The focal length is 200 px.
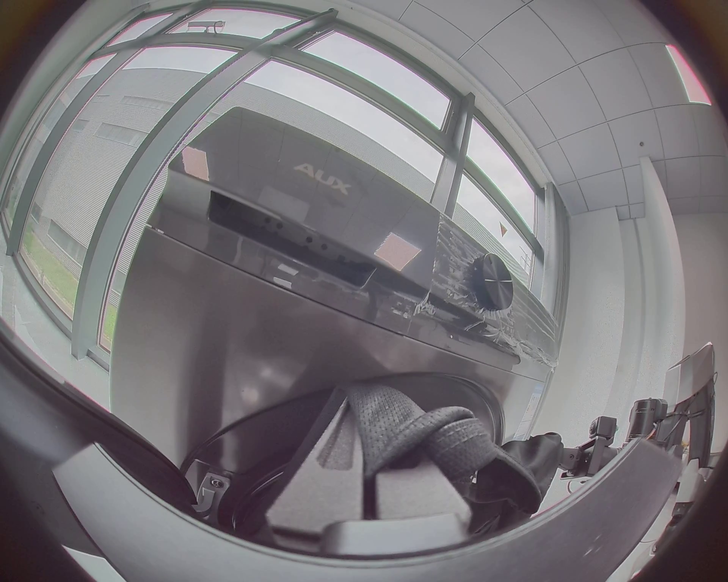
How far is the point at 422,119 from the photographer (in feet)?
3.57

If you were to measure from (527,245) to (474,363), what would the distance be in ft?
7.50

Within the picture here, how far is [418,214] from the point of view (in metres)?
0.16

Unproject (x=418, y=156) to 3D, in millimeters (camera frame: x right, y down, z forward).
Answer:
(370, -898, 1135)

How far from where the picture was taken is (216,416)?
11.1cm

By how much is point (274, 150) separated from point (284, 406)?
193 mm

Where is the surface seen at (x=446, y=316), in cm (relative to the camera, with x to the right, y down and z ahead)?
(7.3, 2.3, 16.6)

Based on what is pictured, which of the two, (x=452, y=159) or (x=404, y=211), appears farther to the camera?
(x=452, y=159)

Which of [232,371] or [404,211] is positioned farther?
[404,211]

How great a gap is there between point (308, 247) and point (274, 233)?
0.03 meters

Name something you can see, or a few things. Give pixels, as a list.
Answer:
- bunched black fabric (425,439)

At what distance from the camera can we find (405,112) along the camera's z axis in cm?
103.6

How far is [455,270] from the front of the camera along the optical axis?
170 millimetres

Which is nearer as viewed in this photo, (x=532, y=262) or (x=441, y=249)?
(x=441, y=249)

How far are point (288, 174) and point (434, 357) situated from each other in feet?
0.62

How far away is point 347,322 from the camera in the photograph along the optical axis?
0.459 ft

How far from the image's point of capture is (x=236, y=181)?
105 mm

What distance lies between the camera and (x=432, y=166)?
46.50 inches
